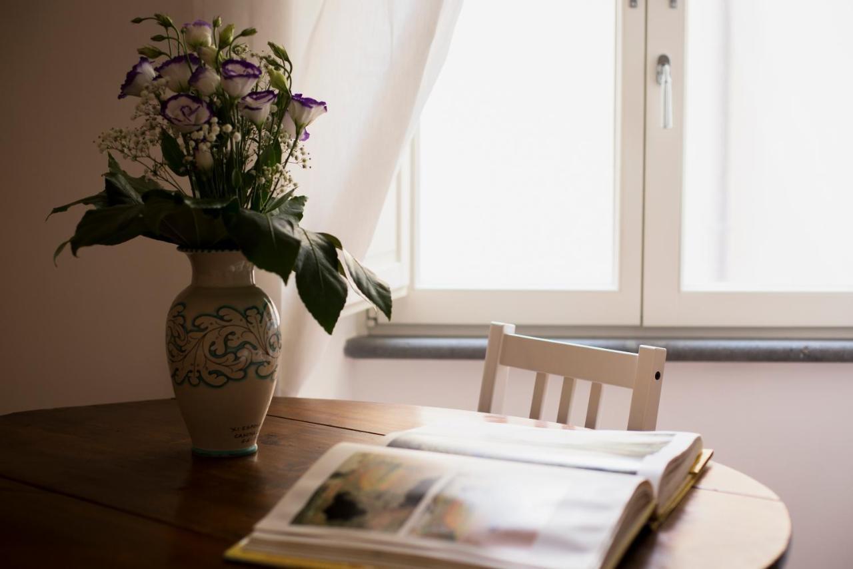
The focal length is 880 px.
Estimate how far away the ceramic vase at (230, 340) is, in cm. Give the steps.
Edges: (223, 251), (223, 456)
Real span ≈ 23.6 cm
Span in the image = 456 − 251 = 205 px
Depth = focal length × real span ÷ span in the image = 880 × 23.6 ÷ 205 = 101.3 cm
